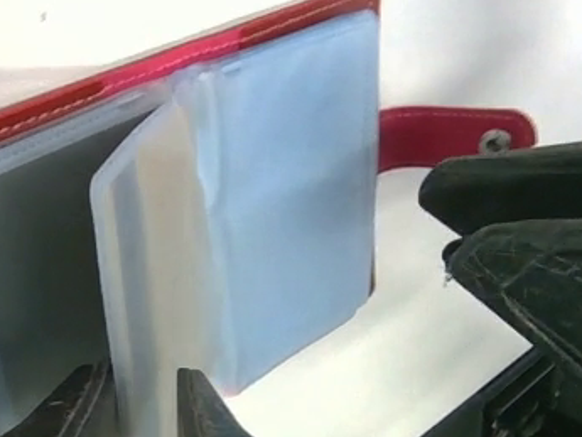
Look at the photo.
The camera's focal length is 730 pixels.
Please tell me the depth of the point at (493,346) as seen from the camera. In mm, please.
Around 412 mm
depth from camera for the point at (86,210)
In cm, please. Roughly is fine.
Around 15 cm
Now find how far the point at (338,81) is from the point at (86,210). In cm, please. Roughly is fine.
Around 9 cm
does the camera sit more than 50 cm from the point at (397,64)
No
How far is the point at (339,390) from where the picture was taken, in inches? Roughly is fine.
Around 11 in
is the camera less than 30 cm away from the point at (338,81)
Yes
